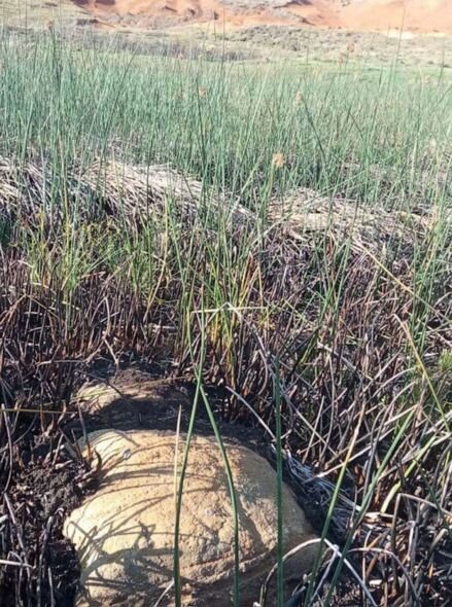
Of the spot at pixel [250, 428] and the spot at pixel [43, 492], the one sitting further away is the spot at pixel [250, 428].
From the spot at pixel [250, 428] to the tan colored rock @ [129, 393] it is 0.32m.
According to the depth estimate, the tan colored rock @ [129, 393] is 2.76m from the camera.
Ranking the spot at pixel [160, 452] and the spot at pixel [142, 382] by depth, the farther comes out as the spot at pixel [142, 382].
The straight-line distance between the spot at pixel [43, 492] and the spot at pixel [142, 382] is 0.53m.
